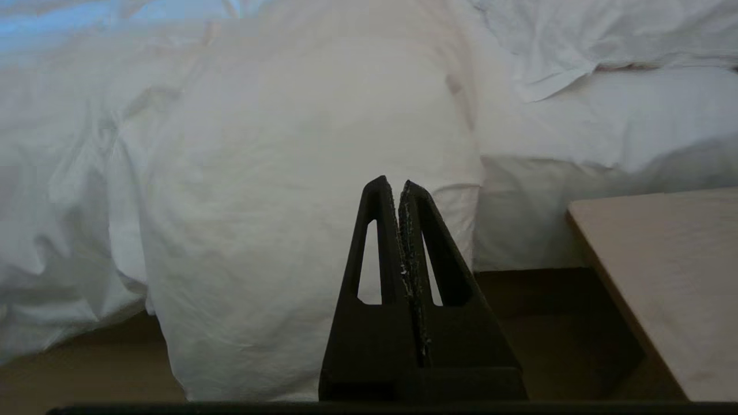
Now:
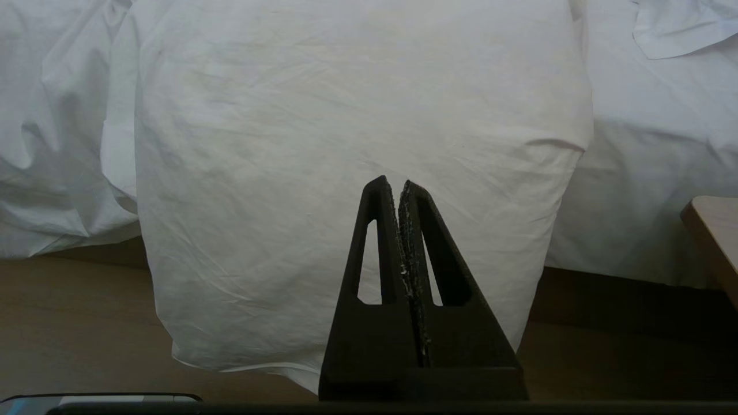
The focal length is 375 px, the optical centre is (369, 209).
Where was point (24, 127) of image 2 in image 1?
[35, 240]
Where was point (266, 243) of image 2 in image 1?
[257, 299]
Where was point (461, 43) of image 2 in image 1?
[376, 128]
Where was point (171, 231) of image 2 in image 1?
[180, 304]
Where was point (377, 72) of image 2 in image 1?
[319, 159]
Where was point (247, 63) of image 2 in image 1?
[221, 168]
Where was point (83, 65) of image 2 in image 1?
[82, 183]
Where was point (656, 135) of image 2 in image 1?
[536, 161]
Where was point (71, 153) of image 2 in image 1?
[78, 254]
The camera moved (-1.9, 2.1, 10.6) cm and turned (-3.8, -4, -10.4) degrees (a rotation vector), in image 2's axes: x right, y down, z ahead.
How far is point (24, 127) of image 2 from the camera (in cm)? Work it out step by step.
Match in image 1: (35, 240)
Lens distortion: small
Without the rotation = (35, 240) rotated by (3.8, 4, 10.4) degrees = (81, 159)
Disparity in x = 81 - 24 = 57 px
Pixels from centre = 81 - 369 = -288 px
Depth = (focal length · move right - pixels from centre · move ahead) / disparity = (375 · (-1.9) - (-288) · 10.6) / 57 = (-712.5 - (-3052.8)) / 57 = 2340.3 / 57 = 41.1 cm
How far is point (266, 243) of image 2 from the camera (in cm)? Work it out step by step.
Match in image 1: (257, 299)
Lens distortion: small
Without the rotation = (257, 299) rotated by (3.8, 4, 10.4) degrees = (274, 253)
Disparity in y = 253 - 243 = 10 px
Pixels from centre = 253 - 209 = 44 px
Depth = (focal length · move down - pixels from centre · move ahead) / disparity = (375 · 2.1 - 44 · 10.6) / 10 = (787.5 - 466.4) / 10 = 321.1 / 10 = 32.1 cm
